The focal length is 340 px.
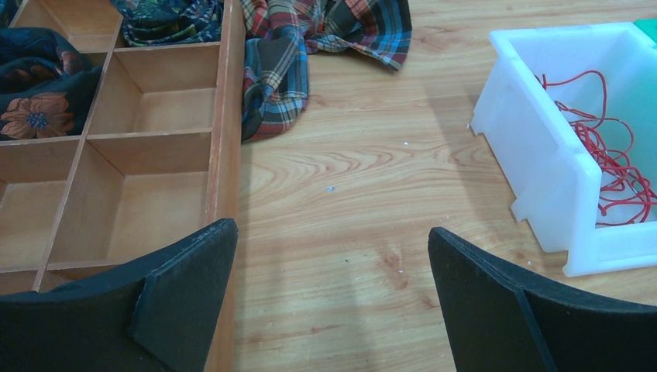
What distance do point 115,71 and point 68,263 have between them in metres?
0.15

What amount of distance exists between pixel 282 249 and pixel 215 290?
4.44 inches

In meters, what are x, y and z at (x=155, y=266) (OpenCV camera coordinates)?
(-0.049, 0.021, 0.091)

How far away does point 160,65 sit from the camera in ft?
0.88

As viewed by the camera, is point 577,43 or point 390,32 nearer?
point 577,43

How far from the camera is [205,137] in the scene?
0.22 metres

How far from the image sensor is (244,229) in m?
0.25

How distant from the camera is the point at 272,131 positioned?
29.0cm

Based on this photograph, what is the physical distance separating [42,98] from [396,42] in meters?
0.32

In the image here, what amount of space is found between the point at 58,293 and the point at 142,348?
2.3cm

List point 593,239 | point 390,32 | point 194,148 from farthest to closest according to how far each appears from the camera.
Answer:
point 390,32 > point 194,148 > point 593,239

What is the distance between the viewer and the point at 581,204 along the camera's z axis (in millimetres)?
188

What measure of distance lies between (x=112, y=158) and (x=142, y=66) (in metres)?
0.08

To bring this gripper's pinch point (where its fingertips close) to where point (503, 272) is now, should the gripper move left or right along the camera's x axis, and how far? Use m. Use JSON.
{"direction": "right", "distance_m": 0.048}

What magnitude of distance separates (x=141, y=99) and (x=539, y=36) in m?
0.33

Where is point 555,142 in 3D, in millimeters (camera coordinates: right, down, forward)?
(137, -29, 204)

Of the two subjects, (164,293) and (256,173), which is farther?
(256,173)

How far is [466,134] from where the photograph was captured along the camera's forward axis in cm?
30.4

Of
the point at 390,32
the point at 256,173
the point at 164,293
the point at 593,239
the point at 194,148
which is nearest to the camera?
the point at 164,293

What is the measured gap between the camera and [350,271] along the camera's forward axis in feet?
0.76

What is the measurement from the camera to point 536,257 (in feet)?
0.78

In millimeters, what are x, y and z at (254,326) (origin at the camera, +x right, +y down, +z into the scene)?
(-50, 87, 210)

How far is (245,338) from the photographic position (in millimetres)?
207

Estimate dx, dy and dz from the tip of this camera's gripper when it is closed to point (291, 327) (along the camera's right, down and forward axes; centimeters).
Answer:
(-2.6, 6.8, 6.1)

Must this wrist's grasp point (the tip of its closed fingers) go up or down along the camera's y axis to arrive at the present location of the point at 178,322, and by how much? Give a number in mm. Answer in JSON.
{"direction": "down", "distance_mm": 20}

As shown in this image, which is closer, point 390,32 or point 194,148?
point 194,148

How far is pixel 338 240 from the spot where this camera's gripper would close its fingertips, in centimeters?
9.7
